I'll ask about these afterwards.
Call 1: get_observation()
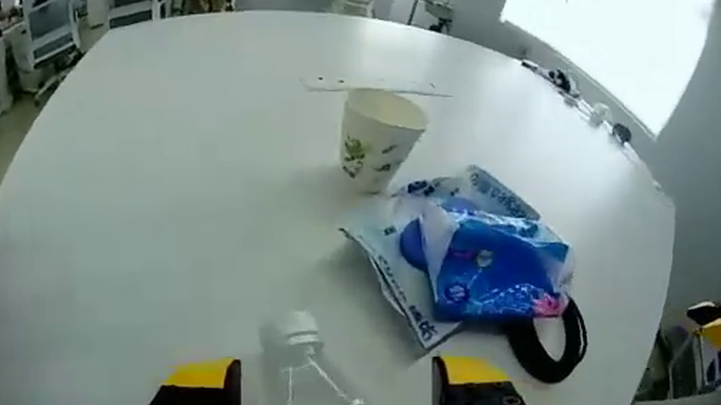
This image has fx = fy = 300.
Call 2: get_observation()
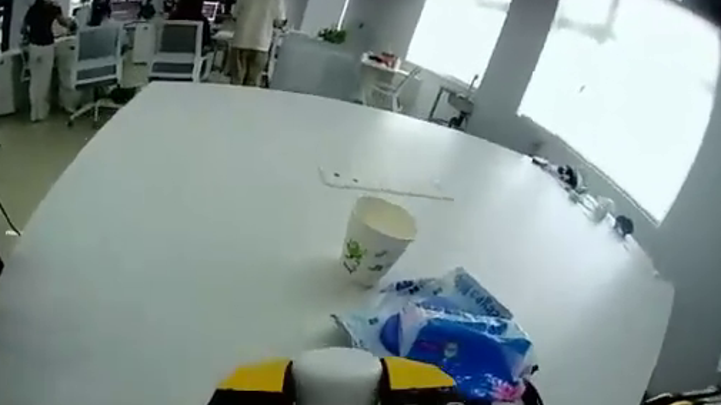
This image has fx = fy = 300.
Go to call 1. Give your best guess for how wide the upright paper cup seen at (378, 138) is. 6.1 centimetres
